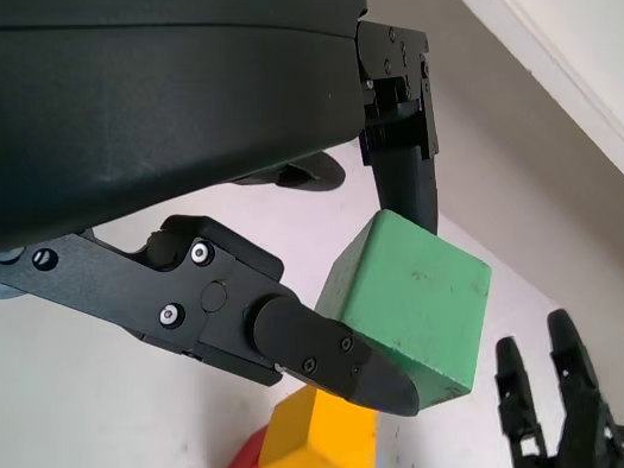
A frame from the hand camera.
| pixel (219, 375) → pixel (623, 20) length (centimetres) | 63.6 |
| depth at pixel (388, 451) (centimetres) | 39.6 |
| pixel (315, 451)/pixel (120, 374) closer to camera | pixel (315, 451) |
| pixel (535, 219) or pixel (623, 20) in front | pixel (623, 20) |
| depth of pixel (219, 375) (centimetres) | 33.3 |
